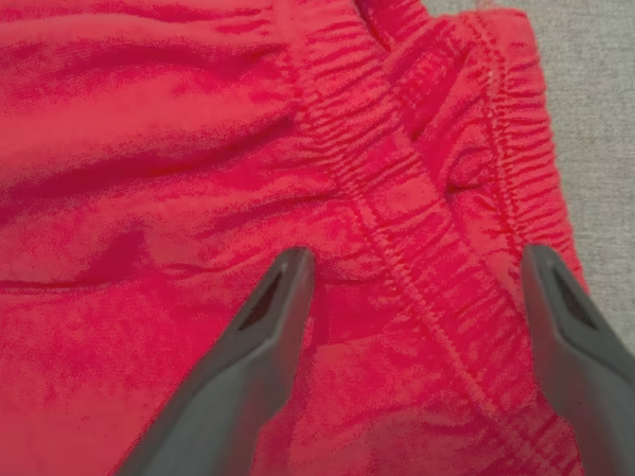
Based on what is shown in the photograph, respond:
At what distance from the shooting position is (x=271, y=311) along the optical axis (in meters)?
0.091

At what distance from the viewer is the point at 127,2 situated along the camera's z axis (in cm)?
12.2

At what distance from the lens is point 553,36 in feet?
0.543

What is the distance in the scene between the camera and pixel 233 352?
0.274ft

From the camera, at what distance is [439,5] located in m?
0.175

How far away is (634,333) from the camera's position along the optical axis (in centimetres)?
13.3

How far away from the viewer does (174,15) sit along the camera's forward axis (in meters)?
0.122

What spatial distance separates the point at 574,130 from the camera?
15.3cm

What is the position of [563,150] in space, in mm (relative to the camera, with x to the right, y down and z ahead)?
(76, -27, 151)

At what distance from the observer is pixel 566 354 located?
0.077 meters
